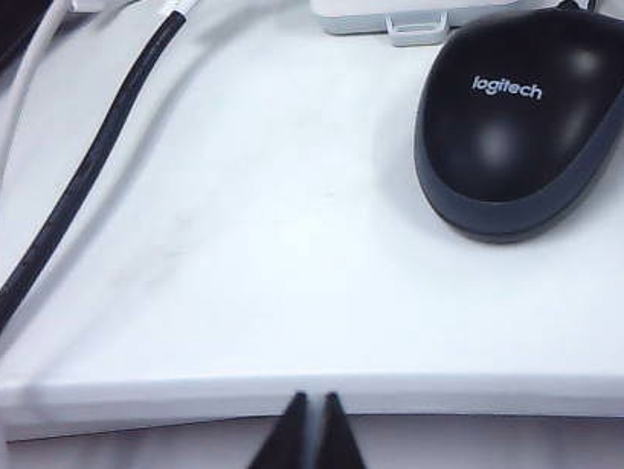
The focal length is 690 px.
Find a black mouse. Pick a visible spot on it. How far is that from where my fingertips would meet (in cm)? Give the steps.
Where the fingertips would meet: pixel (314, 402), depth ≈ 9.6 cm
Black mouse: pixel (528, 95), depth ≈ 18.7 cm
Ahead = object depth - fingertip depth = 18.7 - 9.6 = 9.1 cm
Right of the fingertips ≈ 4.9 cm
Down from the fingertips ≈ -4.7 cm
Distance = √(ahead² + right² + down²) = √(9.1² + 4.9² + (-4.7)²) = 11.4 cm
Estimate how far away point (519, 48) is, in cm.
20.1
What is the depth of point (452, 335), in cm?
17.1
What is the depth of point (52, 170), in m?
0.244
